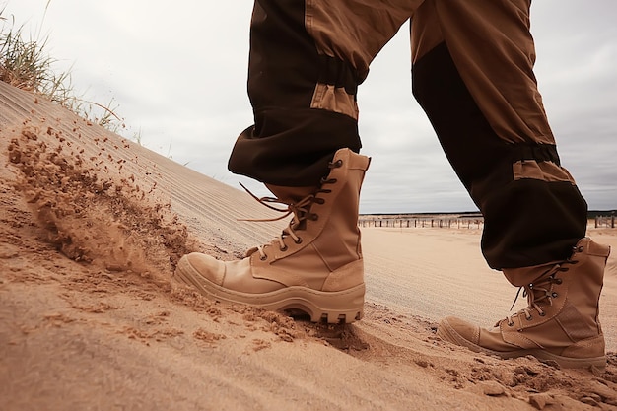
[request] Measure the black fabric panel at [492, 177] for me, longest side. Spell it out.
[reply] Forty-five centimetres.
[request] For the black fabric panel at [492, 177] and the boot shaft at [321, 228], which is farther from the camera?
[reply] The black fabric panel.
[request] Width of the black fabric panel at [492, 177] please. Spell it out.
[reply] Sixteen centimetres.
